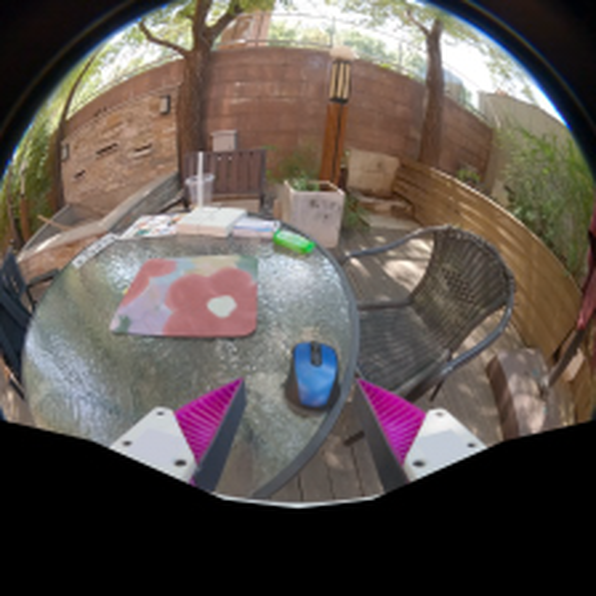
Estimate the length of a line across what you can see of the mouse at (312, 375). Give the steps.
Real size ≈ 5.3 cm
Endpoints: (288, 375), (336, 375)
Size in the image = 336 - 288 = 48 px
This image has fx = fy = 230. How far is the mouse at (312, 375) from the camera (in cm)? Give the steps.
Depth = focal length · real size / size in the image = 230 · 5.3 / 48 = 25.4 cm
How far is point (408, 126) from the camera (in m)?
2.650
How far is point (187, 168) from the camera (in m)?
1.042
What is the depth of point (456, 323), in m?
0.728
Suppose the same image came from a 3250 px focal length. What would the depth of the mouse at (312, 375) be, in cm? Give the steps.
Depth = focal length · real size / size in the image = 3250 · 5.3 / 48 = 358.9 cm
